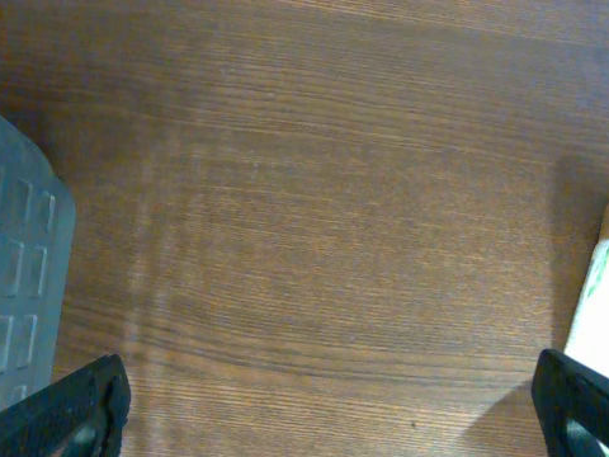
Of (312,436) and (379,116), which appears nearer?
(312,436)

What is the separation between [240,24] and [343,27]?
0.08 m

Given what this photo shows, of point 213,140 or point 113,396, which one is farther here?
point 213,140

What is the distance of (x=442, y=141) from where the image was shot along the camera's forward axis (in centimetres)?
30.1

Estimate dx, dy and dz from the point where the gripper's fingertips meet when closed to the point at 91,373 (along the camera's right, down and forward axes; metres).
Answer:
(-0.048, -0.005, -0.010)

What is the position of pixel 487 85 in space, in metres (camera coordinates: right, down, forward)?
(0.142, -0.111, 0.309)

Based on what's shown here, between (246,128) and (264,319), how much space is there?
5.42 inches

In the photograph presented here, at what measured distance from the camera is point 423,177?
0.30 m

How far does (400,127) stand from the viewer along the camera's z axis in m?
0.30

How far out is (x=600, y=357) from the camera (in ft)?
0.81

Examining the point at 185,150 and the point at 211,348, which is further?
the point at 185,150

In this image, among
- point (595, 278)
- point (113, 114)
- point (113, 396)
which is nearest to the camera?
point (113, 396)

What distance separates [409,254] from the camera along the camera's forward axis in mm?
285

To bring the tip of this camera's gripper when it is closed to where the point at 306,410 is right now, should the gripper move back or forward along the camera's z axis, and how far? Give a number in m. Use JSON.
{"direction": "forward", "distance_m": 0.172}

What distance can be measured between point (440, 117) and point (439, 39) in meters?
0.07

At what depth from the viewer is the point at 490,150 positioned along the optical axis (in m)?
0.30

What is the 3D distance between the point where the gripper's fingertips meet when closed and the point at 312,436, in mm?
196

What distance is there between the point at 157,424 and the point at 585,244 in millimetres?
318

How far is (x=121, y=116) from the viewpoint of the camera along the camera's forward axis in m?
0.31

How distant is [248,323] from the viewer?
0.28 meters

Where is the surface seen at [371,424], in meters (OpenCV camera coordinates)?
(0.043, 0.127, 0.264)

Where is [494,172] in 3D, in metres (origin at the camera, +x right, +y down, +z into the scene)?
(0.141, -0.042, 0.295)

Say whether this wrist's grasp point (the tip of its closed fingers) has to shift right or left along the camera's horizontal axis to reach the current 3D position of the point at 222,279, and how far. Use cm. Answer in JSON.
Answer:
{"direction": "left", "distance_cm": 6.1}

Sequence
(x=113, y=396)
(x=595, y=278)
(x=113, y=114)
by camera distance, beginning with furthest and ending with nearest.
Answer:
(x=113, y=114)
(x=595, y=278)
(x=113, y=396)

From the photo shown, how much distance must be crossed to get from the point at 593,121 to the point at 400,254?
0.612 feet

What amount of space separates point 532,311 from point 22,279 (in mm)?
316

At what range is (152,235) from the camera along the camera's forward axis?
11.51 inches
